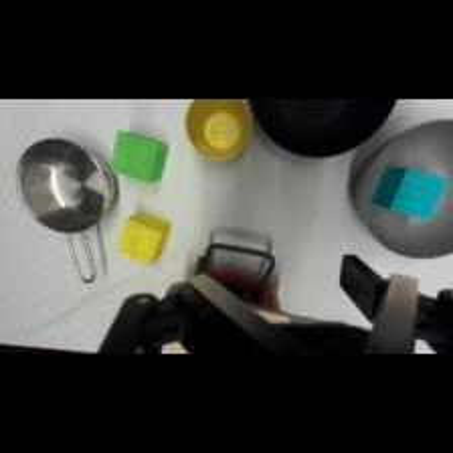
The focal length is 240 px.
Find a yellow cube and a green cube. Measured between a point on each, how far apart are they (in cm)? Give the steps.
Yellow cube: at (144, 237), depth ≈ 36.4 cm
Green cube: at (140, 156), depth ≈ 33.6 cm
Offset in the image plane ≈ 11.2 cm
Depth offset = 36.4 - 33.6 = 2.8 cm
Total distance = √(offset in the image plane² + depth offset²) = √(11.2² + 2.8²) = 11.5 cm
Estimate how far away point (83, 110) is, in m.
0.372
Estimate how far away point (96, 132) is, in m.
0.380
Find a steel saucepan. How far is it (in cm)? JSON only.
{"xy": [63, 189], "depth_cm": 40.1}
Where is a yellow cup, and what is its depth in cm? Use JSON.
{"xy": [219, 128], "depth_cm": 36.5}
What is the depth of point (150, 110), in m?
0.368
